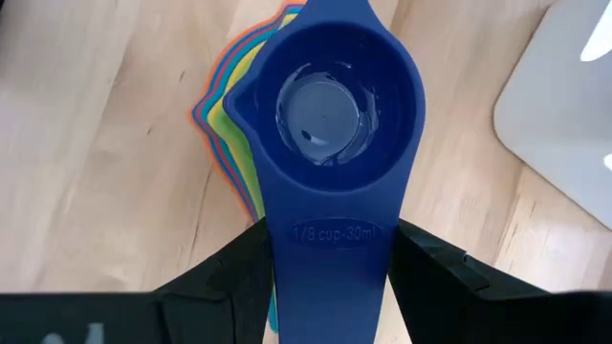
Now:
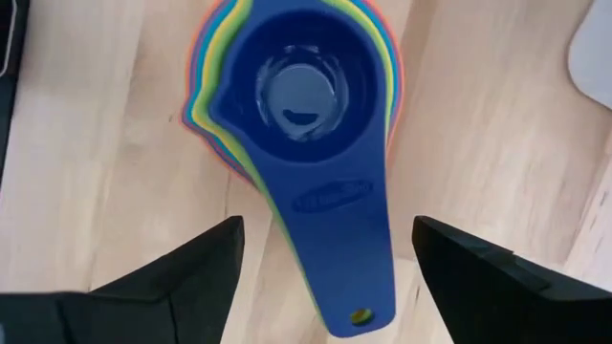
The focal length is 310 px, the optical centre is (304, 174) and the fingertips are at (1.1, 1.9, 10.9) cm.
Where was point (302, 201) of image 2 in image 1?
[299, 230]
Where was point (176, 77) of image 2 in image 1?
[161, 91]
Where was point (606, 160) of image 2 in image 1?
[517, 198]
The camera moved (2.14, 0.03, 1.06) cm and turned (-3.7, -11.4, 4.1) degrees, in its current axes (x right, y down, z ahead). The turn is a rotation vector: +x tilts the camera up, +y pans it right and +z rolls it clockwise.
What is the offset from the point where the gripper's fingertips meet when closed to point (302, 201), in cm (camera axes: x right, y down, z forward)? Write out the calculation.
Same point in image 1: (299, 230)
Lens distortion: small
Without the rotation = (299, 230) rotated by (3.7, 11.4, -4.1) degrees = (364, 208)
Parallax in x = 364 − 302 = 62 px
Pixels from centre = 364 − 304 = 60 px
Depth = (focal length × move right − pixels from centre × move ahead) ÷ parallax = (310 × 2.14 − 60 × 1.06) ÷ 62 = (663.4 − 63.6) ÷ 62 = 599.8 ÷ 62 = 9.7 cm
Right of the camera = (x − centre x) × depth ÷ focal length = (302 − 304) × 9.7 ÷ 310 = -0.1 cm
Down from the camera = (y − centre y) × depth ÷ focal length = (201 − 174) × 9.7 ÷ 310 = 0.8 cm
From the fingertips = (right, down, depth) − fingertips = (-0.1, 0.8, 9.7) − (1.1, 1.9, 10.9) = (-1.2, -1.1, -1.2) cm
Between the fingers? maybe
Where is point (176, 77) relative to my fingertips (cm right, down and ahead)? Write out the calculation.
Same point in image 1: (161, 91)
Lens distortion: small
Without the rotation = (161, 91) rotated by (3.7, 11.4, -4.1) degrees = (223, 84)
Parallax in x = 223 − 176 = 47 px
Pixels from centre = 223 − 304 = -81 px
Depth = (focal length × move right − pixels from centre × move ahead) ÷ parallax = (310 × 2.14 − (-81) × 1.06) ÷ 47 = (663.4 − (-85.86)) ÷ 47 = 749.26 ÷ 47 = 15.9 cm
Right of the camera = (x − centre x) × depth ÷ focal length = (176 − 304) × 15.9 ÷ 310 = -6.6 cm
Down from the camera = (y − centre y) × depth ÷ focal length = (77 − 174) × 15.9 ÷ 310 = -5.0 cm
From the fingertips = (right, down, depth) − fingertips = (-6.6, -5.0, 15.9) − (1.1, 1.9, 10.9) = (-7.7, -6.9, 5.0) cm
Between the fingers? no
